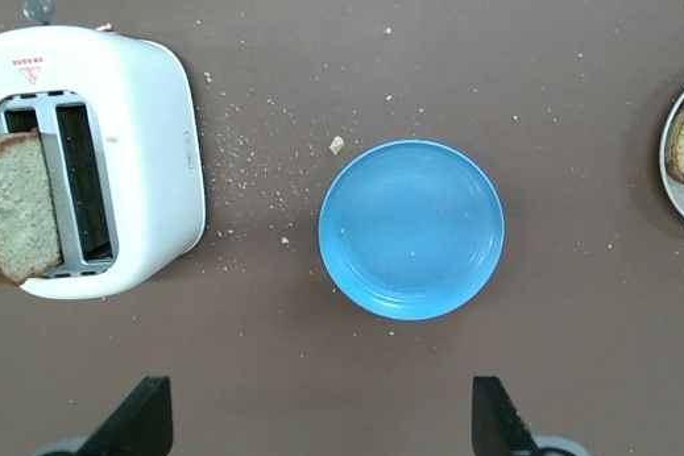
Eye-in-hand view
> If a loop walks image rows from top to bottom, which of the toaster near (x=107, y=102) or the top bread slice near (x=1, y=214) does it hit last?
the top bread slice
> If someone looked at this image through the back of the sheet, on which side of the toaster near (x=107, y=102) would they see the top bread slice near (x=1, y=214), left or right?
right
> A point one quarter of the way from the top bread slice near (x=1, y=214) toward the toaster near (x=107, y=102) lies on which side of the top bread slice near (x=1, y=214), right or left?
right
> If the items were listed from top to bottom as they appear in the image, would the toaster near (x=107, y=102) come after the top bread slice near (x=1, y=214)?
no
